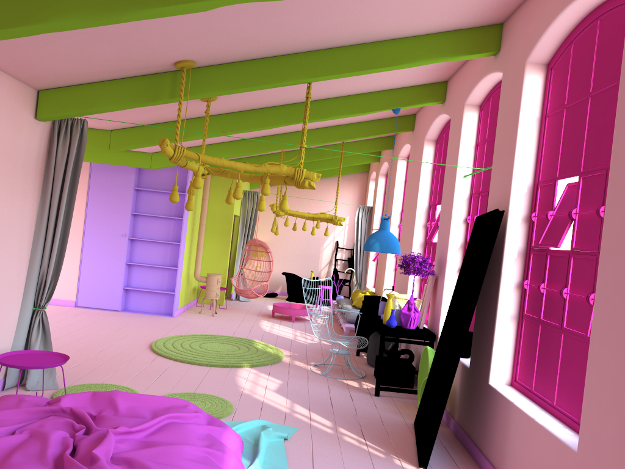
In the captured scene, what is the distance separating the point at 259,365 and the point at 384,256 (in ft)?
15.5

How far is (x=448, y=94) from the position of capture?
7.26 metres

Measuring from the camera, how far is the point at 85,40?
429 cm

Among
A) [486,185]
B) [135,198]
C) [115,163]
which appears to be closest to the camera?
[486,185]

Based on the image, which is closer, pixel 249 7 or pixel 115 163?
pixel 249 7

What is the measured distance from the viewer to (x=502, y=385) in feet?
15.5

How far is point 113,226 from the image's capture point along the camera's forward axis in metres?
10.1

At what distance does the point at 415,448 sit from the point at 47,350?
150 inches

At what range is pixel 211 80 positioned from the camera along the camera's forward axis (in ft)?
17.5

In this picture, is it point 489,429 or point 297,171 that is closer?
point 489,429

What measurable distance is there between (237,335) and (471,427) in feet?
16.3

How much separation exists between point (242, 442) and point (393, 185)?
757 centimetres

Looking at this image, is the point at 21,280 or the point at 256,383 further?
the point at 256,383

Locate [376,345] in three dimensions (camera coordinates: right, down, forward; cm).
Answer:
(93, 153, 792)

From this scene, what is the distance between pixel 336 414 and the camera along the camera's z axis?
5.63 m

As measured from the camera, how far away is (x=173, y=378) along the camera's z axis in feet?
20.5

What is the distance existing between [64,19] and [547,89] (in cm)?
379

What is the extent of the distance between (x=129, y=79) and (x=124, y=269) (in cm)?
555

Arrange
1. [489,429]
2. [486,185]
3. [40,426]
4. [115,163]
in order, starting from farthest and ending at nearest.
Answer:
[115,163] > [486,185] > [489,429] > [40,426]

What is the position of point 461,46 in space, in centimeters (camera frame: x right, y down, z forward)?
(148, -193, 538)

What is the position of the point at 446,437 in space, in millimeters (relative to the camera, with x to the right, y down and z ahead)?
(1312, 1926, 5299)

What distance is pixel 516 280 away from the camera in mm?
4722

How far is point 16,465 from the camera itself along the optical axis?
9.56ft
